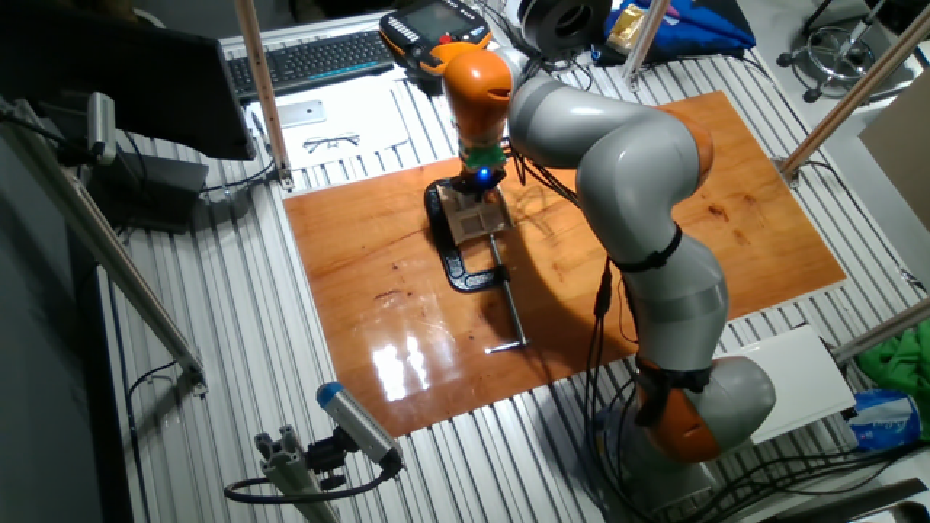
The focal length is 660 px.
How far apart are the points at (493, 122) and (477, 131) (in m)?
0.040
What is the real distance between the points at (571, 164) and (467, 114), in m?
0.245
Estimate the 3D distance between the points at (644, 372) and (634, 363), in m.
0.034
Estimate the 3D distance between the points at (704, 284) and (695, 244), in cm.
5.6
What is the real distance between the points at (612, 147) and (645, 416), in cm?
39.9
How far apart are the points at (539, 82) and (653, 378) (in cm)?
49.4
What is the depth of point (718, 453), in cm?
95.8
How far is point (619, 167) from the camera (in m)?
0.867
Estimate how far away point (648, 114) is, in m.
0.952
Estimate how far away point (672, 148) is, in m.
0.884
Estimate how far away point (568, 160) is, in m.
1.032
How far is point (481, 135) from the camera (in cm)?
125.3
